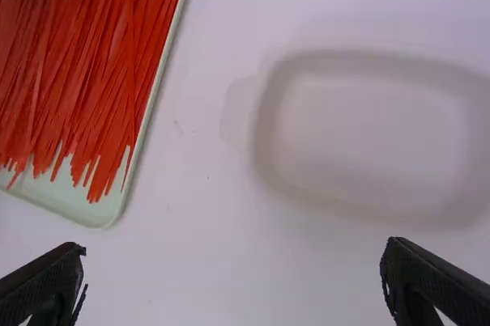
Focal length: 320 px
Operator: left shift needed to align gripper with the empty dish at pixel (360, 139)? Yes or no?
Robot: no
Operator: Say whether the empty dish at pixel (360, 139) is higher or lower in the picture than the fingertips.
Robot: higher
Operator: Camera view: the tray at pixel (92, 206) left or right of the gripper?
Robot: left
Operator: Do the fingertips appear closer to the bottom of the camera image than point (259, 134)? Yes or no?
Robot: yes
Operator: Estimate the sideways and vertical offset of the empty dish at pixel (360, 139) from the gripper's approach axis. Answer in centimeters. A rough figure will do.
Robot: 11 cm right / 5 cm down
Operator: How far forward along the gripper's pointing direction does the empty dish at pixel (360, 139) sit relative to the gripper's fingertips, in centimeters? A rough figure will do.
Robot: 18 cm
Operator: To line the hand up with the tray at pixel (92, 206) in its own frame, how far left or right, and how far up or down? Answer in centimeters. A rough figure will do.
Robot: 15 cm left / 14 cm down
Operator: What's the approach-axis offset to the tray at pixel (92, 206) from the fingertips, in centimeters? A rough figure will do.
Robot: 20 cm
